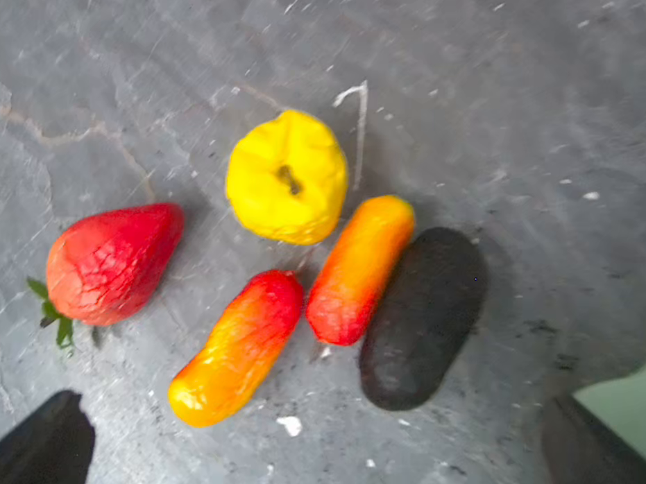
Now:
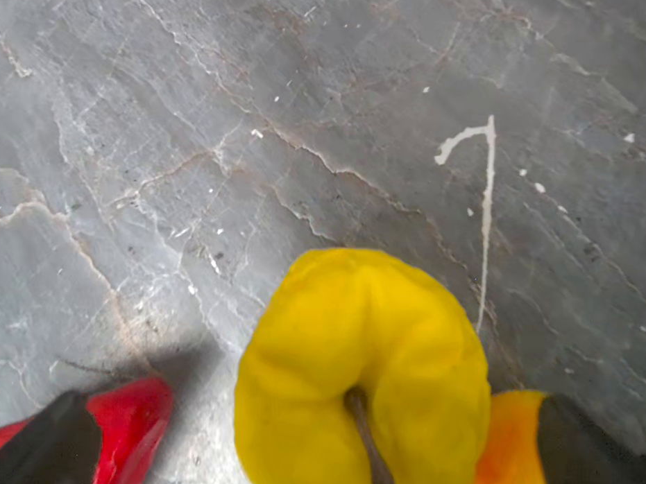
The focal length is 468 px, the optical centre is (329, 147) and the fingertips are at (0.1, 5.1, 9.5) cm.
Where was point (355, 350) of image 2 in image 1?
[284, 150]
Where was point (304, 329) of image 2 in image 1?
[260, 142]
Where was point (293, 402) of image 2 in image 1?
[255, 171]
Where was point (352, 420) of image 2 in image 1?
[281, 179]
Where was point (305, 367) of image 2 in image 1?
[261, 157]
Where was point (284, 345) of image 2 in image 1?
[251, 149]
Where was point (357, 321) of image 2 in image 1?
[286, 138]
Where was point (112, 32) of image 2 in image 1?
[151, 35]
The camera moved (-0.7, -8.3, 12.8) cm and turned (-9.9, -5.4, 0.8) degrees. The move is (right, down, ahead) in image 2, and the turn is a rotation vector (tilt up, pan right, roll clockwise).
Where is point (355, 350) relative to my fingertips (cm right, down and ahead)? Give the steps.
Match in image 1: (284, 150)
Lens distortion: small
Without the rotation = (284, 150) rotated by (9.9, 5.4, -0.8) degrees = (328, 69)
Disparity in y = 69 - 350 = -281 px
Pixels from centre = 69 - 147 = -78 px
Depth = (focal length × move down - pixels from centre × move ahead) / disparity = (468 × (-8.3) - (-78) × 12.8) / (-281) = (-3884.4 - (-998.4)) / (-281) = -2886 / (-281) = 10.3 cm
Right of the camera ≈ 0.6 cm
Down from the camera ≈ 4.1 cm
Offset = (right, down, depth) - fingertips = (0.6, 4.1, 10.3) - (0.1, 5.1, 9.5) = (0.5, -1.0, 0.8) cm
Between the fingers? maybe
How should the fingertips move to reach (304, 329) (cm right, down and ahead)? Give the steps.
Match in image 1: (260, 142)
Lens distortion: small
Without the rotation = (260, 142) rotated by (9.9, 5.4, -0.8) degrees = (303, 61)
Disparity in y = 61 - 329 = -268 px
Pixels from centre = 61 - 147 = -86 px
Depth = (focal length × move down - pixels from centre × move ahead) / disparity = (468 × (-8.3) - (-86) × 12.8) / (-268) = (-3884.4 - (-1100.8)) / (-268) = -2783.6 / (-268) = 10.4 cm
Right of the camera ≈ -0.5 cm
Down from the camera ≈ 3.8 cm
Offset = (right, down, depth) - fingertips = (-0.5, 3.8, 10.4) - (0.1, 5.1, 9.5) = (-0.6, -1.3, 0.9) cm
Between the fingers? maybe
